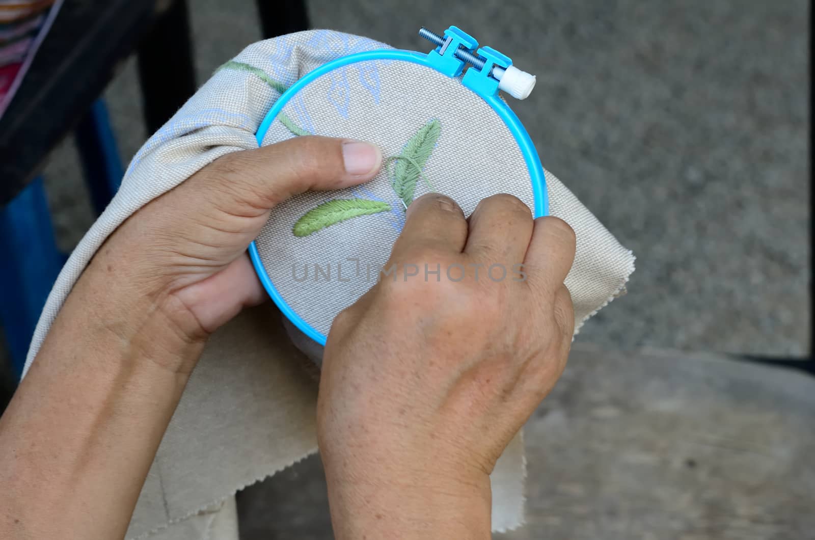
Query: I want to know how far the blue embroidery hoop is from the camera.
A: 473 millimeters B: 741 millimeters
Result: A: 473 millimeters
Query: What's the camera depth reading for the metal screw @ (457, 54)?
A: 472 millimeters B: 171 millimeters C: 284 millimeters
Result: A: 472 millimeters
Query: Please report the distance between the lens and the spot at pixel (301, 247).
A: 305 millimeters B: 804 millimeters C: 495 millimeters
Result: C: 495 millimeters
Query: Of the two, the spot at pixel (241, 272) and the spot at pixel (505, 387), which is closest to the camera?
A: the spot at pixel (241, 272) B: the spot at pixel (505, 387)
Result: B: the spot at pixel (505, 387)
Query: Estimate how far from the lens the spot at pixel (275, 47) is.
A: 501 millimeters B: 259 millimeters
Result: A: 501 millimeters
Query: Kindly provide the distance between the metal screw @ (457, 54) and the blue embroidery hoop @ (446, 68).
Result: 7 millimeters.
